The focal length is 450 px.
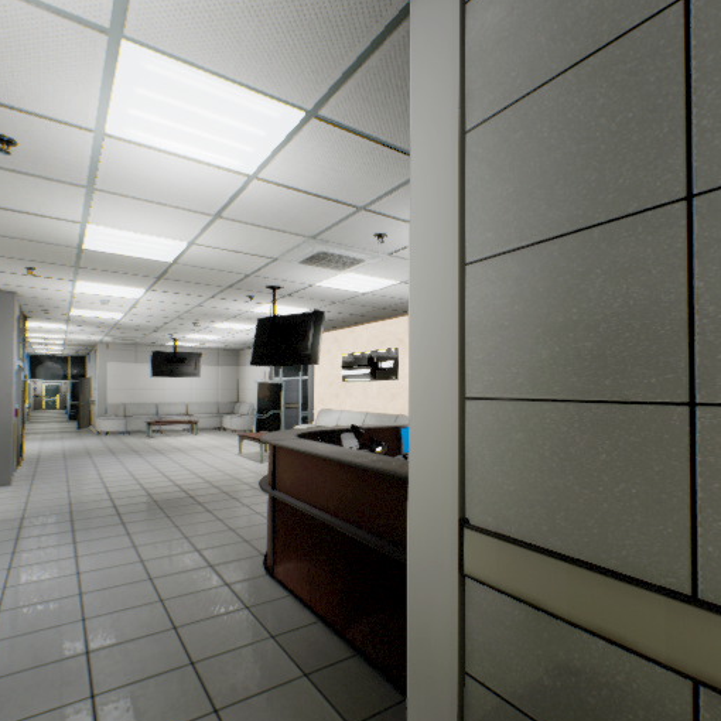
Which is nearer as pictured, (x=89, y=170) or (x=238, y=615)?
(x=238, y=615)

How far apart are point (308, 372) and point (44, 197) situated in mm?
10031

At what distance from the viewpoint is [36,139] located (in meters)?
3.22

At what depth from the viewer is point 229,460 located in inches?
420

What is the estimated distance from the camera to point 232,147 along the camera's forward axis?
3214mm

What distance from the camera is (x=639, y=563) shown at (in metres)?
1.07

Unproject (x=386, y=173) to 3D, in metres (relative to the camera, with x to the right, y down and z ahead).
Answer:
(0.21, -1.41, 3.48)

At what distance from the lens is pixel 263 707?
2314mm

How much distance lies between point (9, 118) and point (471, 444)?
339 centimetres

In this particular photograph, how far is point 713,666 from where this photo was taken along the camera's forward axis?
0.89 m

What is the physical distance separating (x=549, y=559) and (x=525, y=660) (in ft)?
1.26

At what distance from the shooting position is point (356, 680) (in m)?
2.50

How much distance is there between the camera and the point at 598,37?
125 cm

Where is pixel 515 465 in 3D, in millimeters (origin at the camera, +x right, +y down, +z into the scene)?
(501, 342, 1408)

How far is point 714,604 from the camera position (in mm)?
904

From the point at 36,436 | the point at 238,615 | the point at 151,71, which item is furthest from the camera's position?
the point at 36,436

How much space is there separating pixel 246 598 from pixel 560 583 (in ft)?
9.99

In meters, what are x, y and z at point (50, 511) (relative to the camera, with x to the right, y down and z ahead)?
(-4.14, 2.04, 6.32)

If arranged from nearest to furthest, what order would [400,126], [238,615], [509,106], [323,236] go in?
[509,106], [400,126], [238,615], [323,236]

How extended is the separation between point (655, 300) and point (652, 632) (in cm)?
80

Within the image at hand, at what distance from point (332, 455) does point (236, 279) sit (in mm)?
4635

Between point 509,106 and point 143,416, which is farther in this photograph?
point 143,416

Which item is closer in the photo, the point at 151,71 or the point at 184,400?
the point at 151,71
